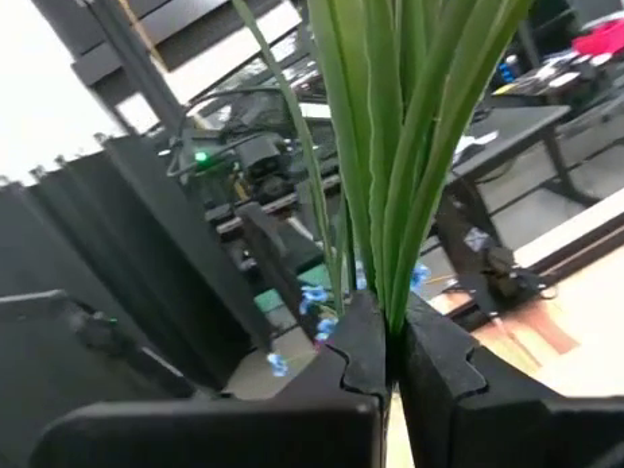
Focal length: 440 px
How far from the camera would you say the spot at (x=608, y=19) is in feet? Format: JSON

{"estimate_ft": 7.4}

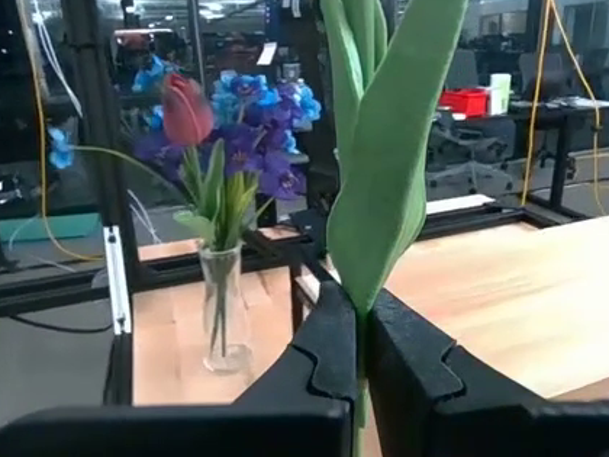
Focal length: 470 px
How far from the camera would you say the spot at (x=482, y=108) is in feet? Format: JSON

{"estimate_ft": 8.5}

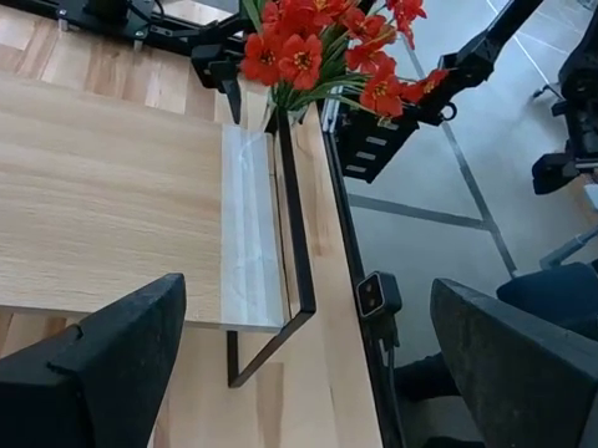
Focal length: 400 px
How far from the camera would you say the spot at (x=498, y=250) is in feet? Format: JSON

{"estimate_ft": 7.3}

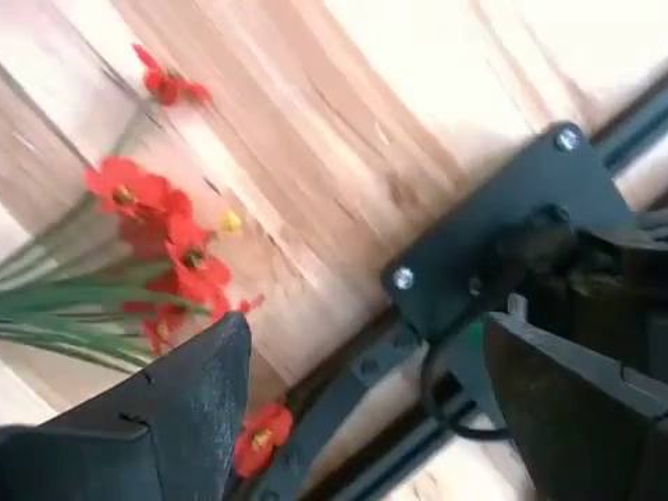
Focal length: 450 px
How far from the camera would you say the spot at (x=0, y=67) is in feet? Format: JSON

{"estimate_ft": 0.7}

